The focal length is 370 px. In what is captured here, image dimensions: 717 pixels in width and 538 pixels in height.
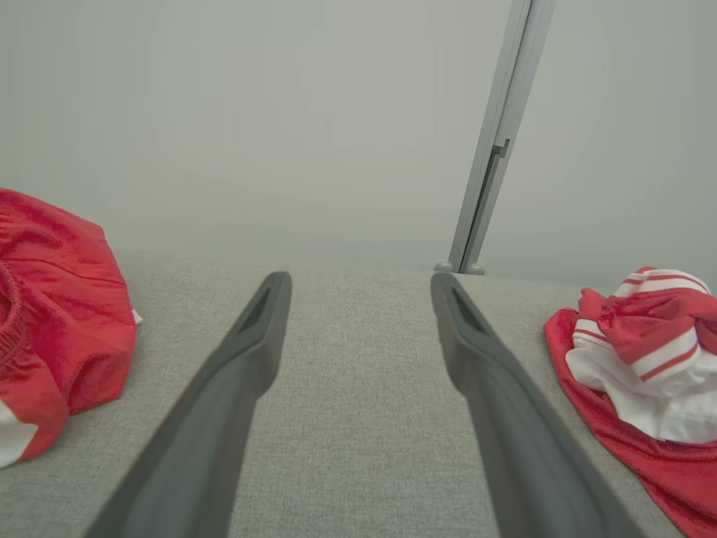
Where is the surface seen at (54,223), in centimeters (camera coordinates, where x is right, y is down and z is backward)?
(-22.4, -3.3, -27.1)

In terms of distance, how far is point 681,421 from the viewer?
0.21 m

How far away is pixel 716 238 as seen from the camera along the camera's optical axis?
0.73 metres

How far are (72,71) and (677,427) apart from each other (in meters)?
0.90

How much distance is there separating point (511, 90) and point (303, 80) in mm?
359

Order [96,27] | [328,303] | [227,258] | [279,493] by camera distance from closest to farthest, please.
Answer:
1. [279,493]
2. [328,303]
3. [227,258]
4. [96,27]

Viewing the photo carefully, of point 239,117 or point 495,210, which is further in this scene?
point 495,210

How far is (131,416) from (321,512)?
0.14m

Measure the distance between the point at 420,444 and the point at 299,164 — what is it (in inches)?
22.13

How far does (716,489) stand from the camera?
0.20 metres

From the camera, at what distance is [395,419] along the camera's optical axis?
25.1 cm

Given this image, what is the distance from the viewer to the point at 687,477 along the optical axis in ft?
0.69

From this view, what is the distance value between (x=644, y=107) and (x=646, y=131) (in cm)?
4.6

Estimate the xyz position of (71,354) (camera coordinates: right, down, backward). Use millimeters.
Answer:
(-170, 51, -219)

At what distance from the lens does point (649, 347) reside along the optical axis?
221 mm

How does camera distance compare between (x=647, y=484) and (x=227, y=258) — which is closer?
(x=647, y=484)

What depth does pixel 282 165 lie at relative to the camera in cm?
68.4

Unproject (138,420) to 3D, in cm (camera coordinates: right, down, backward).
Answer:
(-13.9, 9.6, -23.6)

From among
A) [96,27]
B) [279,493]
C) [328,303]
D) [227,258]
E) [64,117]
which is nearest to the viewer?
[279,493]

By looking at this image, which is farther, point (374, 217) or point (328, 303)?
point (374, 217)

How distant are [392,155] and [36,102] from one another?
63.7 centimetres

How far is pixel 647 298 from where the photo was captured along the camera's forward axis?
24.5 centimetres

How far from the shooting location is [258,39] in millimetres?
586
